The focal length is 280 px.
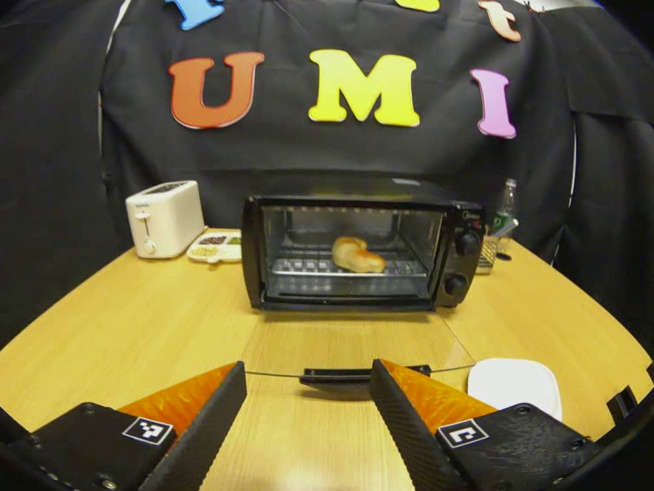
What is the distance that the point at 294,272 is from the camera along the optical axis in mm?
406

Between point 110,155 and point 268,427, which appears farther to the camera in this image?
point 110,155

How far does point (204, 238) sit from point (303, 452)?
1.819ft

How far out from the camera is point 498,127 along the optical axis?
715mm

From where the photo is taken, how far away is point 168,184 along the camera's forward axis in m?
0.596

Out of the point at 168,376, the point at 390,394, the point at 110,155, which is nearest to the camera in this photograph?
the point at 390,394

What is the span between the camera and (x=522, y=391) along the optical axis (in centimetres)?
21.8

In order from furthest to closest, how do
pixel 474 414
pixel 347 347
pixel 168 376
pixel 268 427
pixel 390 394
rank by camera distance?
pixel 347 347, pixel 168 376, pixel 268 427, pixel 390 394, pixel 474 414

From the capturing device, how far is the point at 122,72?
0.548 meters

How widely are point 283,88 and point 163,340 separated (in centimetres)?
77.0

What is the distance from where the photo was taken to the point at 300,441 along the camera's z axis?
19.1 centimetres

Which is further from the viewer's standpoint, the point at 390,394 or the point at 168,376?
the point at 168,376

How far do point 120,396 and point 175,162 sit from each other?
756 millimetres

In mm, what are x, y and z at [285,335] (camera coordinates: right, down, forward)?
(-53, 132, 339)

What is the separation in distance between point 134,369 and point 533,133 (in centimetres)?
125.4

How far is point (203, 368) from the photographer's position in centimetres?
26.9

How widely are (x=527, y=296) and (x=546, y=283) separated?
107 millimetres

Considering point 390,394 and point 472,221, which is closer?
point 390,394

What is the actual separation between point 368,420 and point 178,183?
659mm

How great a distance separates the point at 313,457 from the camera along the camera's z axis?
0.573 feet

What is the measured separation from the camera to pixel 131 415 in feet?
0.205

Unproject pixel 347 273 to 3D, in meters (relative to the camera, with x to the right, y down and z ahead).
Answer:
(0.030, 0.046, 0.393)

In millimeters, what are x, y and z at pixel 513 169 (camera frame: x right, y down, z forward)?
(643, -296, 768)
